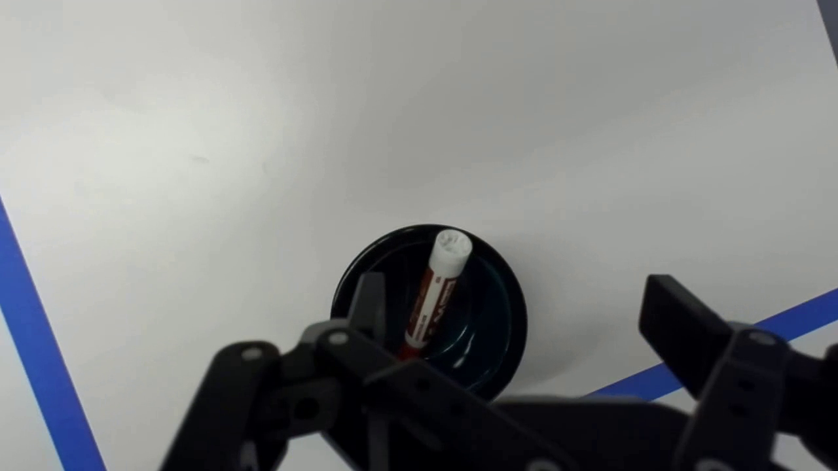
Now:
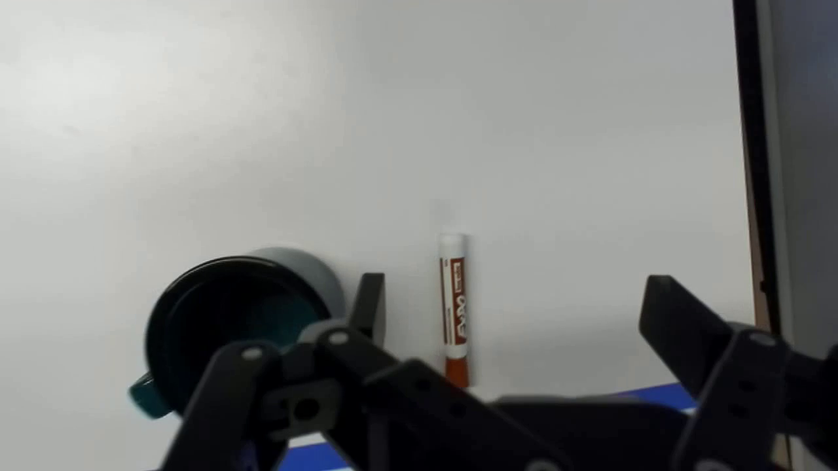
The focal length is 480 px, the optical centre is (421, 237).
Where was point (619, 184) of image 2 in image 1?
[733, 109]
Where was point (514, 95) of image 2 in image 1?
[617, 42]
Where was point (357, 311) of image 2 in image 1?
on the gripper
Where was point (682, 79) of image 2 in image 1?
out of view
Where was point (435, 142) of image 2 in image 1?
[552, 103]
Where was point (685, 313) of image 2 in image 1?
on the gripper
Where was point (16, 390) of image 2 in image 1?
hidden
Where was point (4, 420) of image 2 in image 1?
out of view
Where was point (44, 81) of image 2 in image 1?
[159, 117]
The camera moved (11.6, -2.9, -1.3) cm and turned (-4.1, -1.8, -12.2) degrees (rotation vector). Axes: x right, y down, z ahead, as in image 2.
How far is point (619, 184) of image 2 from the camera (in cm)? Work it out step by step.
Same point in image 1: (733, 109)
Lens distortion: small
Without the rotation = (733, 109) rotated by (4.1, 1.8, 12.2) degrees = (785, 142)
Parallax in x = 785 - 619 = 166 px
Pixels from centre = 785 - 421 = 364 px
Depth = (focal length · move right - pixels from centre · move ahead) / parallax = (480 · 11.6 - 364 · (-1.3)) / 166 = (5568 - (-473.2)) / 166 = 6041.2 / 166 = 36.4 cm
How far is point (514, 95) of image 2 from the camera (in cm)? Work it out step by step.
Same point in image 1: (617, 42)
Lens distortion: small
Without the rotation = (617, 42) rotated by (4.1, 1.8, 12.2) degrees = (683, 48)
Parallax in x = 683 - 514 = 169 px
Pixels from centre = 683 - 421 = 262 px
Depth = (focal length · move right - pixels from centre · move ahead) / parallax = (480 · 11.6 - 262 · (-1.3)) / 169 = (5568 - (-340.6)) / 169 = 5908.6 / 169 = 35.0 cm
